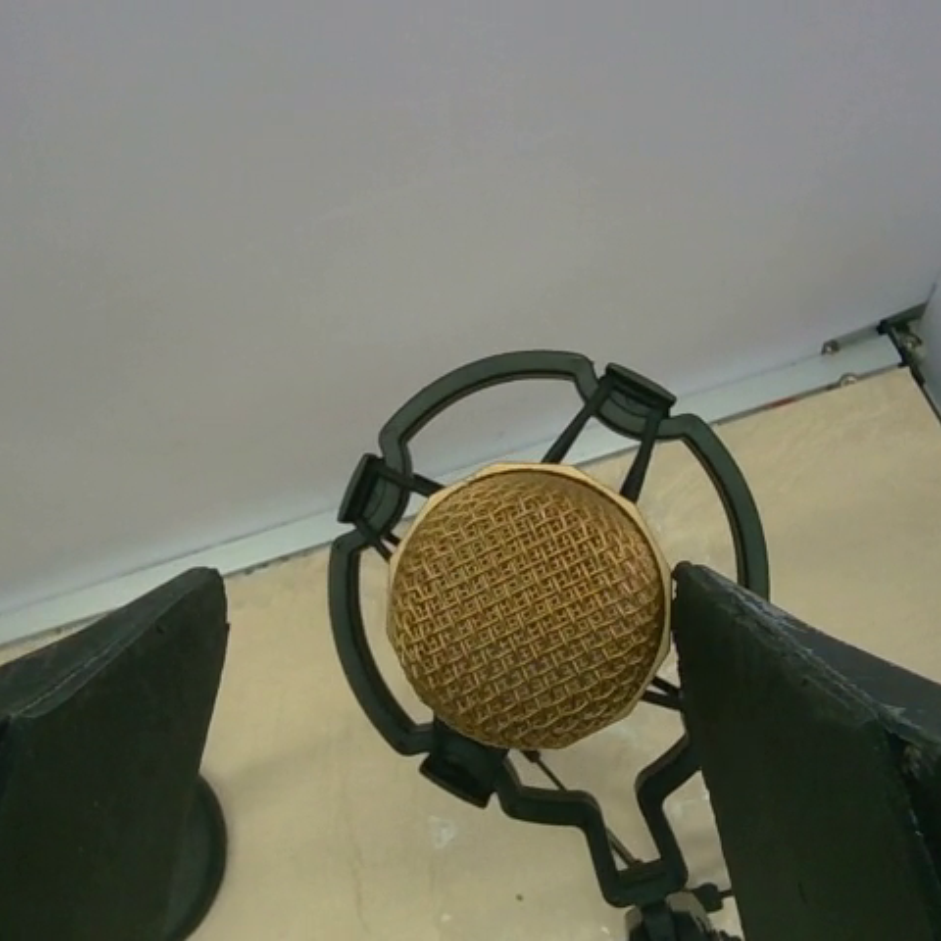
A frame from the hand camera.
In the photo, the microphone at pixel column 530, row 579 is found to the right of the gripper.
